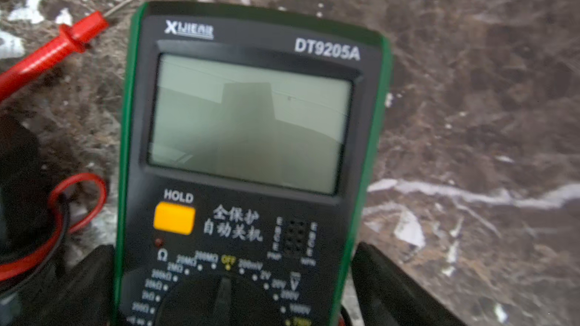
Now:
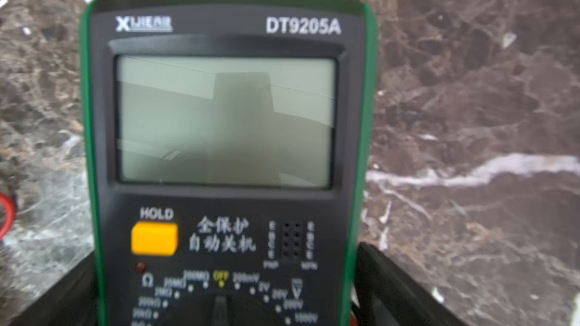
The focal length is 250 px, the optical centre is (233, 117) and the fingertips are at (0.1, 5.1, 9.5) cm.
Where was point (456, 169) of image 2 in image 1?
[529, 191]
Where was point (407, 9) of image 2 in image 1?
[494, 39]
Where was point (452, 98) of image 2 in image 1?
[531, 124]
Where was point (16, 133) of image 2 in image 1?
[116, 123]
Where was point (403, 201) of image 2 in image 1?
[475, 218]
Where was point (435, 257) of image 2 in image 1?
[501, 274]
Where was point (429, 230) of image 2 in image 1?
[498, 247]
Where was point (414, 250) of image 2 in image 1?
[481, 265]
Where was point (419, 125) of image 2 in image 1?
[497, 147]
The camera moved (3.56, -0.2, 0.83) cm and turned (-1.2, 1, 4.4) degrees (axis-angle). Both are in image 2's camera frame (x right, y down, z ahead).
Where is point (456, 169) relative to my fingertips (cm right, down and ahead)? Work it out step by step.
In image 1: (529, 191)
Lens distortion: small
Corrected for the turn = (529, 191) rotated by (1.2, -1, -4.4) degrees = (522, 162)
Shift in x = 522 − 456 = 66 px
Pixels from centre = 522 − 233 = 289 px
Depth = (focal length × move right − pixels from centre × move ahead) ÷ shift = (250 × 3.56 − 289 × 0.83) ÷ 66 = (890 − 239.87) ÷ 66 = 650.13 ÷ 66 = 9.9 cm
Right of the camera ≈ 8.8 cm
Down from the camera ≈ 1.9 cm
Offset = (right, down, depth) − fingertips = (8.8, 1.9, 9.9) − (0.1, 5.1, 9.5) = (8.7, -3.2, 0.4) cm
Would closing now pinch that exact spot? no
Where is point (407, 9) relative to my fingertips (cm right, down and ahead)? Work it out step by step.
In image 1: (494, 39)
Lens distortion: small
Corrected for the turn = (494, 39) rotated by (1.2, -1, -4.4) degrees = (480, 15)
Shift in x = 480 − 407 = 73 px
Pixels from centre = 480 − 233 = 247 px
Depth = (focal length × move right − pixels from centre × move ahead) ÷ shift = (250 × 3.56 − 247 × 0.83) ÷ 73 = (890 − 205.01) ÷ 73 = 684.99 ÷ 73 = 9.4 cm
Right of the camera ≈ 6.5 cm
Down from the camera ≈ -3.8 cm
Offset = (right, down, depth) − fingertips = (6.5, -3.8, 9.4) − (0.1, 5.1, 9.5) = (6.4, -8.9, -0.1) cm
Would closing now pinch that exact spot? no
